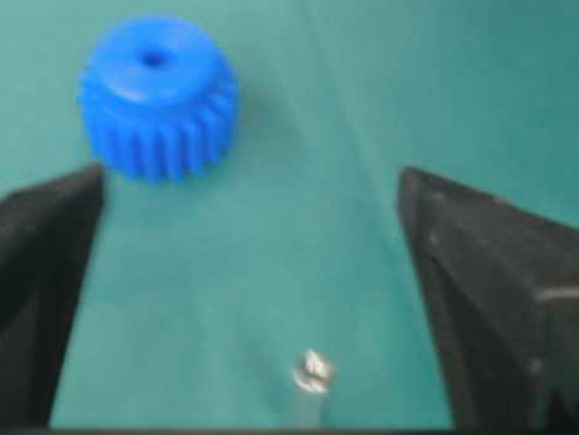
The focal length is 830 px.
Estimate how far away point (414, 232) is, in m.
0.145
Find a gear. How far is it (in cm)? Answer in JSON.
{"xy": [156, 94], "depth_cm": 32.0}
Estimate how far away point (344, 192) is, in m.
0.345
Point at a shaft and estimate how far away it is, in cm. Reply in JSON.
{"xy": [312, 369], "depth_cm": 25.8}
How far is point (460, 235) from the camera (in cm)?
12.1
